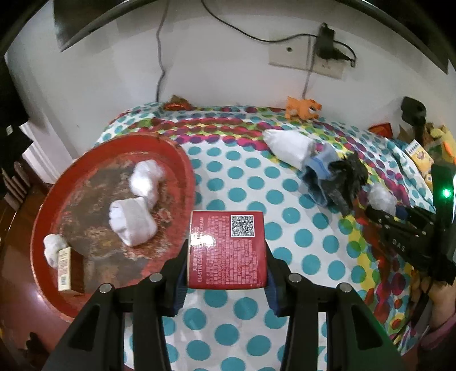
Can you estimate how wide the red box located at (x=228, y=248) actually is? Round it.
about 4cm
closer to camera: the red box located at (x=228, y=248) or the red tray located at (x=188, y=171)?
the red box
